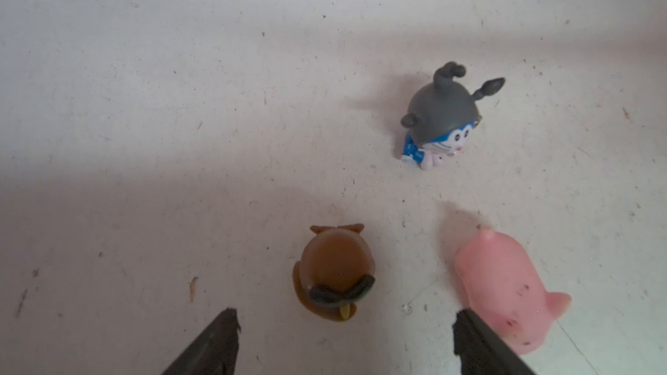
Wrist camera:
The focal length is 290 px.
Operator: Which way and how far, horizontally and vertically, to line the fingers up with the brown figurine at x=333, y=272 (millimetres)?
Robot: Left: 4 millimeters, up: 13 millimeters.
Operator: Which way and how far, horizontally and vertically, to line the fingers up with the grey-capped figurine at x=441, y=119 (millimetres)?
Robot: Right: 38 millimeters, up: 49 millimeters.
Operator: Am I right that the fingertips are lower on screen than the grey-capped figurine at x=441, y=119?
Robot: Yes.
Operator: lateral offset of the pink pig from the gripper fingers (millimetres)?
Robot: Right: 65 millimeters.
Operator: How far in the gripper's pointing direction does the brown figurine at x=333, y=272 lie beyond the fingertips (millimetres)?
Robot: 9 millimeters.
